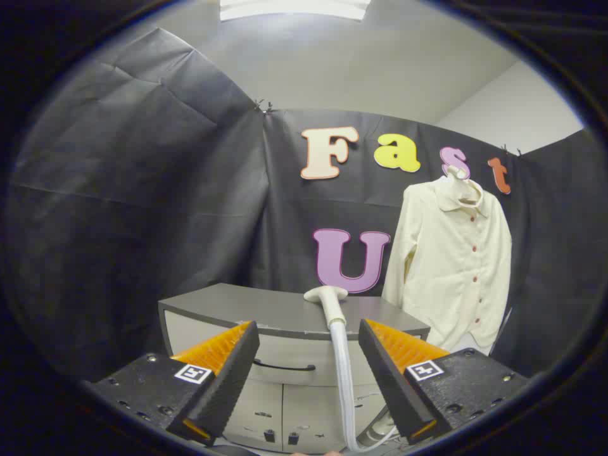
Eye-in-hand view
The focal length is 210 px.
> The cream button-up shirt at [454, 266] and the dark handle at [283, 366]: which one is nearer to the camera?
the dark handle
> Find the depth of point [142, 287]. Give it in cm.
about 39 cm
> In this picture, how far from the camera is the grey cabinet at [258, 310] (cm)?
about 39 cm
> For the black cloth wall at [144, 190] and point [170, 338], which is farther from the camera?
the black cloth wall at [144, 190]
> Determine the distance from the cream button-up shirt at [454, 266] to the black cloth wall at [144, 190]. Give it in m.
about 0.83 m
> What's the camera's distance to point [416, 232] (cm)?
about 47 cm
